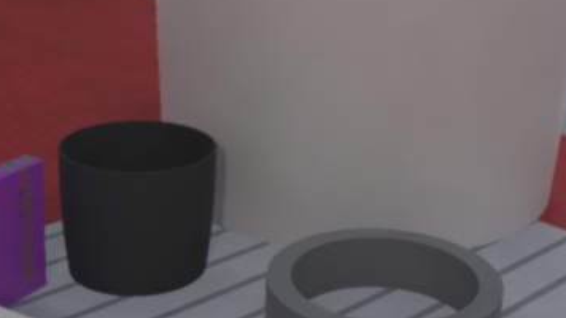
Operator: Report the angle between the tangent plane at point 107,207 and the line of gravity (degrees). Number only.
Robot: 2
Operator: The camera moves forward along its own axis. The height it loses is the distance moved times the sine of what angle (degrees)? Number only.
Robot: 21
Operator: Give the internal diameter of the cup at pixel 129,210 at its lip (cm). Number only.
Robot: 6.4
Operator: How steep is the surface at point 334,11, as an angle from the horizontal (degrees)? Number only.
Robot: 88
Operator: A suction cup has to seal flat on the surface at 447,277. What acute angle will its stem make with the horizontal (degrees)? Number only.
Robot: 0
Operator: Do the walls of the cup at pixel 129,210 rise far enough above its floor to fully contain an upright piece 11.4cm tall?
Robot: no
